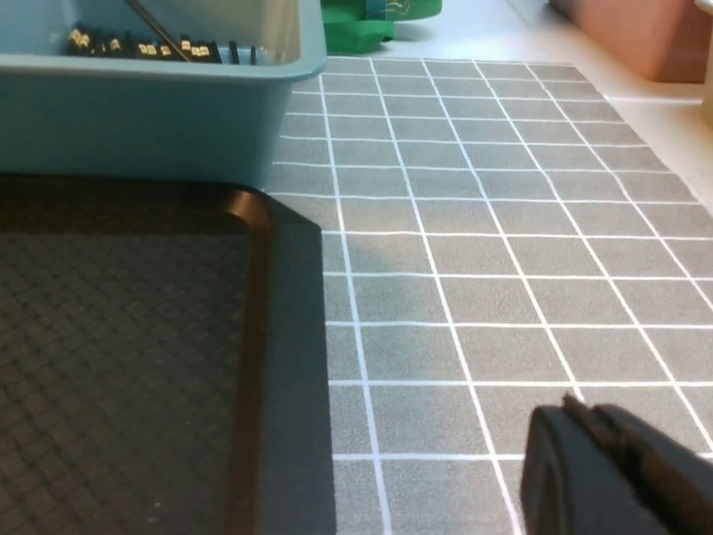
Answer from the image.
**Question:** How far is the spot at pixel (22, 177) from me, looking through this camera, in cm? A rough figure will do.
**Answer:** 39 centimeters

**Question:** How far is the grey gridded table at (511, 244) from me, looking through this camera, in cm? A rough figure will do.
**Answer:** 41 centimeters

**Question:** How far is the spot at pixel (666, 126) from me, looking through this camera, in cm? A rough figure will do.
**Answer:** 57 centimeters

**Question:** How far is the spot at pixel (119, 365) from me, looking through this camera, in cm? A rough figure will do.
**Answer:** 30 centimeters

**Question:** How far is the spot at pixel (177, 175) from me, looking through this camera, in cm? A rough figure will do.
**Answer:** 41 centimeters

**Question:** How far is the spot at pixel (683, 435) from me, looking through this camera, in cm? A rough figure will do.
**Answer:** 30 centimeters

